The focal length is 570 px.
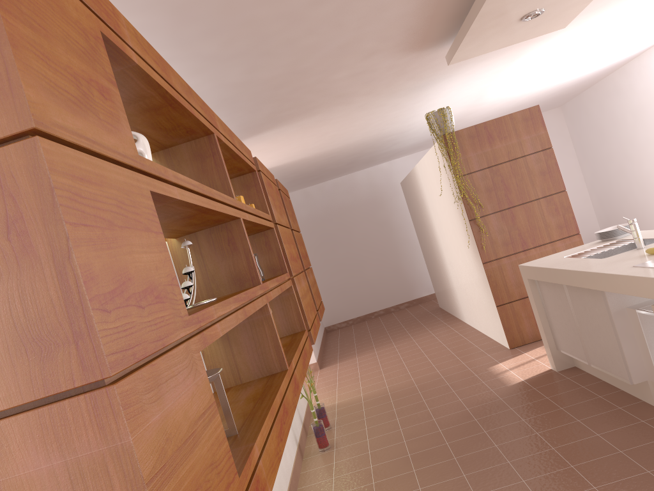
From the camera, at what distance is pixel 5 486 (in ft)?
2.42

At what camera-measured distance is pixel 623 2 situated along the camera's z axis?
452 centimetres

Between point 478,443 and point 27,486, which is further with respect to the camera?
point 478,443

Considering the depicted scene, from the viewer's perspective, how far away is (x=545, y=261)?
3.93 metres

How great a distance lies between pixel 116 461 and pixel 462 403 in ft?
11.9

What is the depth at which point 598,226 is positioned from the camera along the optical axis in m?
9.68

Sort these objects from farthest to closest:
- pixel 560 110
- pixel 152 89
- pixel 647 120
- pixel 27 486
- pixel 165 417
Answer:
1. pixel 560 110
2. pixel 647 120
3. pixel 152 89
4. pixel 165 417
5. pixel 27 486

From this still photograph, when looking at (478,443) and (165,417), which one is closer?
(165,417)

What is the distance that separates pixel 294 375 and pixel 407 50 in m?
2.67

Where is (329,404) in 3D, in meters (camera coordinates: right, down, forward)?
(0.02, 1.43, 5.11)

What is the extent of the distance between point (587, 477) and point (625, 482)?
168 mm

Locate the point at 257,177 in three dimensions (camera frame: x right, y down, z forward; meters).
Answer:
(-0.39, -0.39, 3.22)

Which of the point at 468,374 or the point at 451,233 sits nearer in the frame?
the point at 468,374

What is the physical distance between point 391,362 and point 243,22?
13.5 ft

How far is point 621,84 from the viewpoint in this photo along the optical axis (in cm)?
771

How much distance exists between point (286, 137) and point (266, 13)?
9.06ft

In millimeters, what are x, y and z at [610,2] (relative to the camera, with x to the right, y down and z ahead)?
(2192, -1881, 4384)

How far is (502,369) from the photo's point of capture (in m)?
4.52

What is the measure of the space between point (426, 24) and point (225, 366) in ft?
8.41

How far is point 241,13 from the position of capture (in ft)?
8.73

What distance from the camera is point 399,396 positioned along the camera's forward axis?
4.68 m

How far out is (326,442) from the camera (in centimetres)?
393

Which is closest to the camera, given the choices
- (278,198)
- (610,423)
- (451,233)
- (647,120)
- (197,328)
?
(197,328)
